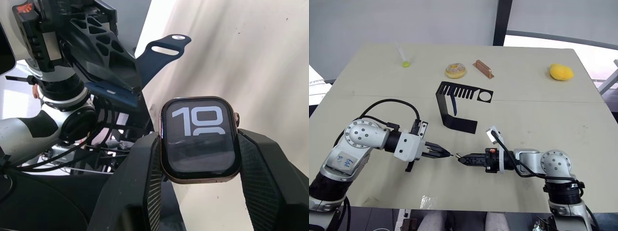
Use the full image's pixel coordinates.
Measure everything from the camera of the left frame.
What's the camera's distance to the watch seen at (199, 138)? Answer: 9.4 centimeters
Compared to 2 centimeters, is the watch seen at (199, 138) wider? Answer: Yes
